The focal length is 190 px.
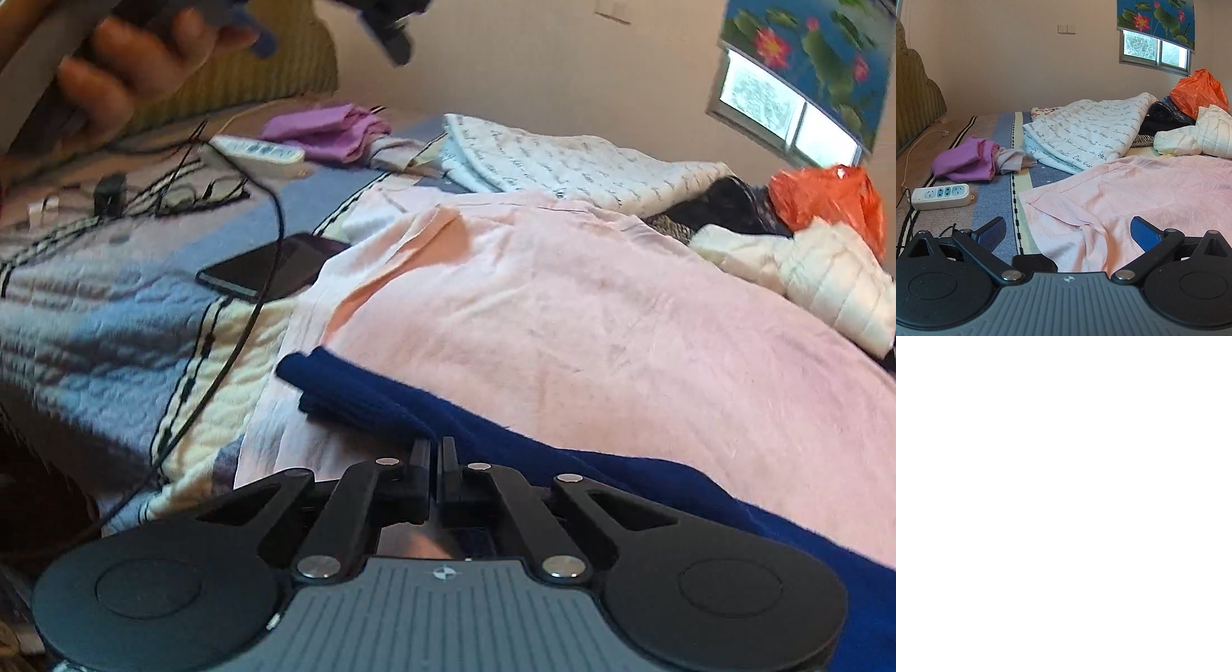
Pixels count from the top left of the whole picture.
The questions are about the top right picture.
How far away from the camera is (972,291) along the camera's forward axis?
0.151ft

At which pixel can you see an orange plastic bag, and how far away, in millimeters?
(1199,91), 809 millimeters

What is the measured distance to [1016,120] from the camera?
1.103 meters

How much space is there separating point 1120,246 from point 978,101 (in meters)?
1.746

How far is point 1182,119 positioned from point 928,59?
204.6 centimetres

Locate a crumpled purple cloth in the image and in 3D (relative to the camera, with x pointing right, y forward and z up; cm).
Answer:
(967, 162), at (-28.0, 51.3, 1.8)

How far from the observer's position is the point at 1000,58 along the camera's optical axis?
1468 mm

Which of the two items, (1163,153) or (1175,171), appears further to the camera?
(1163,153)

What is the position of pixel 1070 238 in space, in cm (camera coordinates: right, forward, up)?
(1.1, 30.0, -11.4)

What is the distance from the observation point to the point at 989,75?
1.515 m

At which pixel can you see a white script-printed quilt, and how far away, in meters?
(1086, 137), 0.707 meters

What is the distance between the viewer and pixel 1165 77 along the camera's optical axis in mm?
1882

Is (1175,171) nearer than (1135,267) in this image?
No

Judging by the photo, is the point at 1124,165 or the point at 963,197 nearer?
the point at 963,197

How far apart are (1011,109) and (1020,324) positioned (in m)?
1.836

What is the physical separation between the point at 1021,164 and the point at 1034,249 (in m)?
0.299

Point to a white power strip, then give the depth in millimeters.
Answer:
[941, 196], 413 millimeters

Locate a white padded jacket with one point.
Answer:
[1210, 137]

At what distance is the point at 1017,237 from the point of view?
362mm

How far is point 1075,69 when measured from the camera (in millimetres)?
1662

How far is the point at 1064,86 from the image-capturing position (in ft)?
5.635

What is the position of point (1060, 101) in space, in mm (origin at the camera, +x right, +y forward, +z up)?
(-33, 1772, 634)

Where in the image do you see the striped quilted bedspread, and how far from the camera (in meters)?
[1002, 181], 0.538 meters
